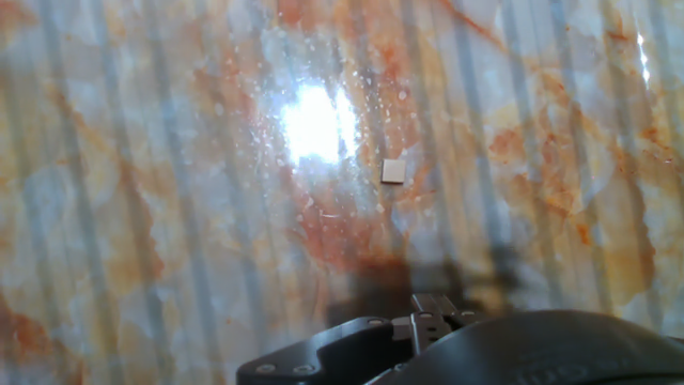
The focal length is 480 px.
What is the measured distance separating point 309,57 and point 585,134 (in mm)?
262

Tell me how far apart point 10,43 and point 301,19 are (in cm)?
26.0

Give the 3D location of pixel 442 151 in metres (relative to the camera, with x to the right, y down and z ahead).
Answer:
(0.086, -0.040, 0.443)

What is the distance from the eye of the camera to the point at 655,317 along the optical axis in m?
0.45

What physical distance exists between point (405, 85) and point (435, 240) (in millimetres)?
145

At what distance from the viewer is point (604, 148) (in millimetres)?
447

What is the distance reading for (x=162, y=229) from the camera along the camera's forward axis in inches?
17.25

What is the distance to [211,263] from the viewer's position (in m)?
0.44

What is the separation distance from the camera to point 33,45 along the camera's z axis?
0.43m

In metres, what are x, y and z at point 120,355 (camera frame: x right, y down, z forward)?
(-0.207, 0.146, 0.440)

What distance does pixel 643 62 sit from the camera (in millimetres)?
446

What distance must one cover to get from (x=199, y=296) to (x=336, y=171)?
16.9 centimetres

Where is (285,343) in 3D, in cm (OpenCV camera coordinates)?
(-5.8, 13.7, 44.4)

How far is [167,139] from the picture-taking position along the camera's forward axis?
43.6cm

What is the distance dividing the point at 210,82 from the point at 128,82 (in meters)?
0.07

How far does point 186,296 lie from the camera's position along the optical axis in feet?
1.45

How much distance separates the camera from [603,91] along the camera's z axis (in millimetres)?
446

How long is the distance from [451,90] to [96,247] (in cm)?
35.1
